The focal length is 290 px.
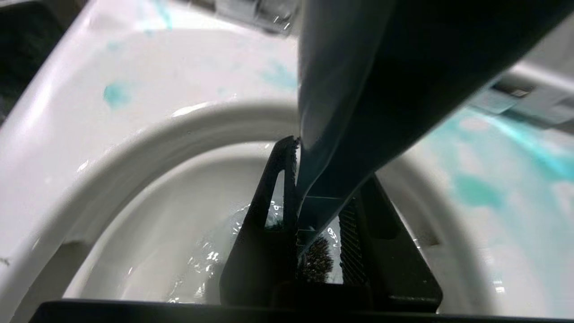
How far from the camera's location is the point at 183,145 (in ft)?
0.789

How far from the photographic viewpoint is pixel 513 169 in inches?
9.48

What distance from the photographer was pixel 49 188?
0.184m

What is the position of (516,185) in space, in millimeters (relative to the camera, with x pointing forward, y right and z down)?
(236, 189, 19)

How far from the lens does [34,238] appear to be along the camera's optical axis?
0.573 ft

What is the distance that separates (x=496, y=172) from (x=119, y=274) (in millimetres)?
319

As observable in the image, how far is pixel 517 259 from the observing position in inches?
8.52

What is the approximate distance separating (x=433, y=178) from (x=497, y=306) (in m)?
0.100

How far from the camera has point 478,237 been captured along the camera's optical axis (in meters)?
0.218

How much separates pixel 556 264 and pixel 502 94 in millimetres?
139

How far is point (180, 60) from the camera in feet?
0.746

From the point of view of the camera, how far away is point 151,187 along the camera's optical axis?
24.6 cm

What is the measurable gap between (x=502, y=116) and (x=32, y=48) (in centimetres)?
63.8

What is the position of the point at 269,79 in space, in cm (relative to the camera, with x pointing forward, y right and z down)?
(23.6, -1.6, -6.8)

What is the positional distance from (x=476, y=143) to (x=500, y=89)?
0.047 meters

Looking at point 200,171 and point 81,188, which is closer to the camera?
point 81,188

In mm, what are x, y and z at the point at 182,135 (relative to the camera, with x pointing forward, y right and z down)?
(229, -84, -22)

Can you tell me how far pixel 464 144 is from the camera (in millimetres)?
241

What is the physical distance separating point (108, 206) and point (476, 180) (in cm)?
29.1
